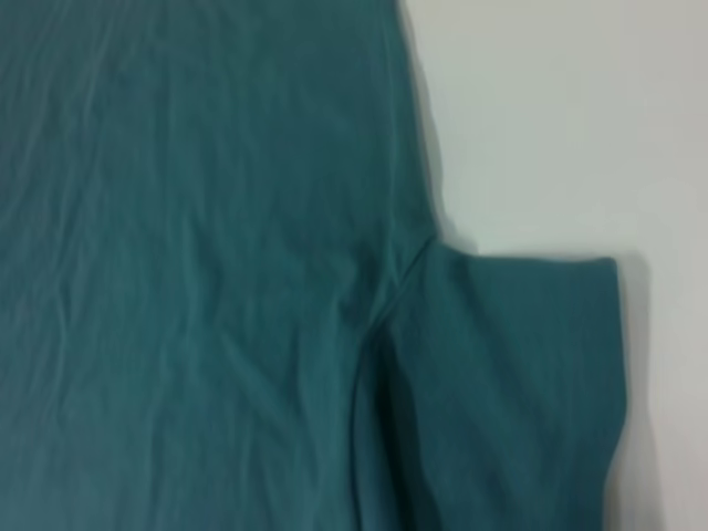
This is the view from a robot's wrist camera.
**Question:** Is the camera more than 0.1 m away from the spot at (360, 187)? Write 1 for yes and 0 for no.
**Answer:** 1

